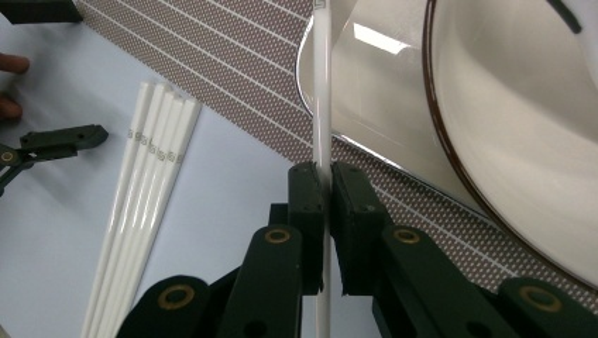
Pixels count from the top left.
How far is the bowl @ x=522, y=120 from me, looking through this camera?
[a] 243mm
[b] 367mm
[c] 106mm
[d] 160mm

c

How far is the spot at pixel x=126, y=304 from me, looking through this camera?
[a] 113mm
[b] 201mm
[c] 357mm

b

How far is the spot at pixel x=563, y=220 from me, looking through this camera?
[a] 95mm
[b] 203mm

a

How far is the spot at pixel x=72, y=135 from me, looking through this camera?
[a] 176mm
[b] 91mm
[c] 47mm

a

How far is the spot at pixel x=38, y=214 from me, looking through this camera?
[a] 232mm
[b] 466mm
[c] 934mm

a

